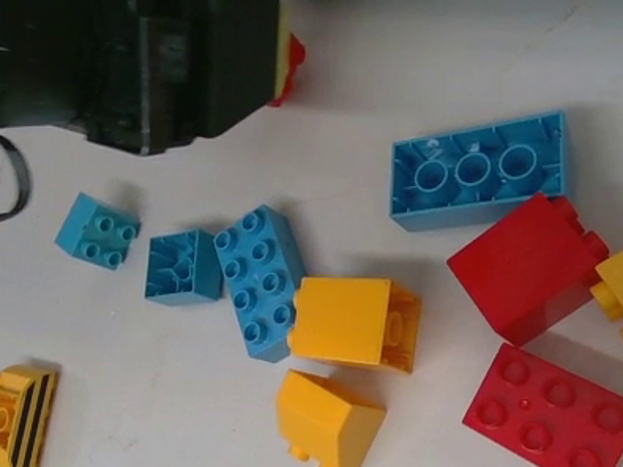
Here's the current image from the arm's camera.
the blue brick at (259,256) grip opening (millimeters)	34
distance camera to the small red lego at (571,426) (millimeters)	194
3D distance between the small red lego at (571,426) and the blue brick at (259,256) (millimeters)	144
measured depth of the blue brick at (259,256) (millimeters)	275
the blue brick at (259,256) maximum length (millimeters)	65
